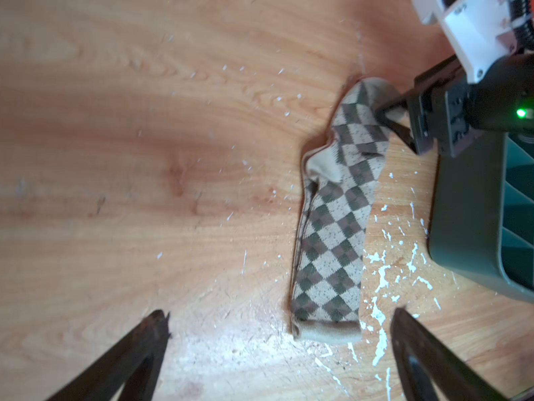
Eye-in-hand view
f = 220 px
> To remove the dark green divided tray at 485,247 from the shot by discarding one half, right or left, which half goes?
right
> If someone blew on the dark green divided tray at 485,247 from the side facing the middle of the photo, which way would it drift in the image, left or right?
right
